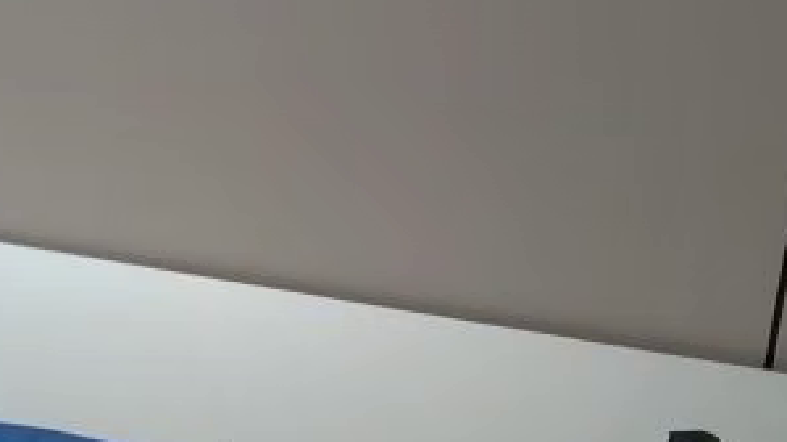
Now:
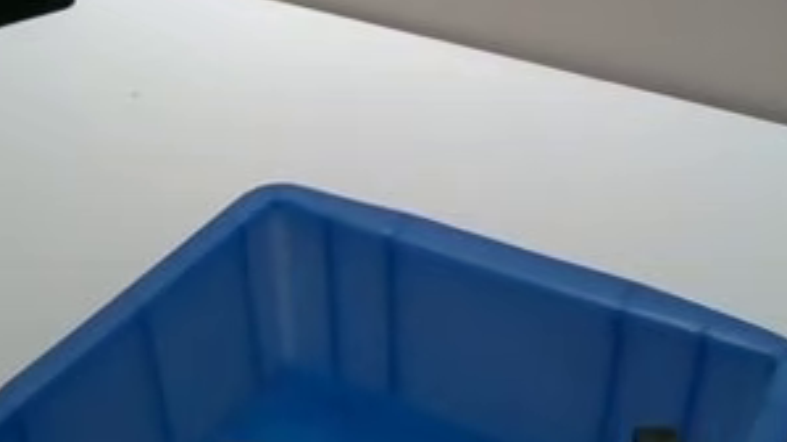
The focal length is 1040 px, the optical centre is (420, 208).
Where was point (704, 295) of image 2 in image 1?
out of view
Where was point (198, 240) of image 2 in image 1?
out of view
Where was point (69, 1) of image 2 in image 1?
out of view
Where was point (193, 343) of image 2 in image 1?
out of view
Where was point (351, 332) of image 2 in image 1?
out of view
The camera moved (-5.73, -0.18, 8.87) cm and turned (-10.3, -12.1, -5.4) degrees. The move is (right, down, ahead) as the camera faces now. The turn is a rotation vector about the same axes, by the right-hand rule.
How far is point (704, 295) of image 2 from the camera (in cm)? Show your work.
In image 1: out of view, so can't triangulate
Depth by eye ≈ 41.0 cm
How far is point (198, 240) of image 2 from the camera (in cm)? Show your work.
In image 1: out of view, so can't triangulate
Depth by eye ≈ 31.5 cm
